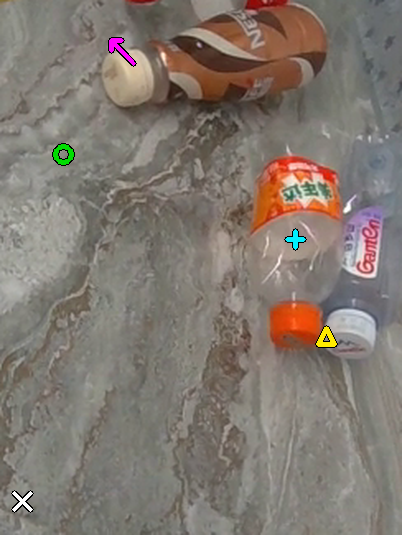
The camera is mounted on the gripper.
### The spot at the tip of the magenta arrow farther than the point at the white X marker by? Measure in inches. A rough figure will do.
6 in.

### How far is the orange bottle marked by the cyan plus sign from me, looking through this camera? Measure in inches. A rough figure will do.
15 in.

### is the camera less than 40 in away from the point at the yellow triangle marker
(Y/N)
Y.

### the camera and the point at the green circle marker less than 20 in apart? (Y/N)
Y.

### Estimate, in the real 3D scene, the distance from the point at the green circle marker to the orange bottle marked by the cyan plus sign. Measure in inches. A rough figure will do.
6 in.

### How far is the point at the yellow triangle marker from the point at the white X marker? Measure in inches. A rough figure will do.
8 in.

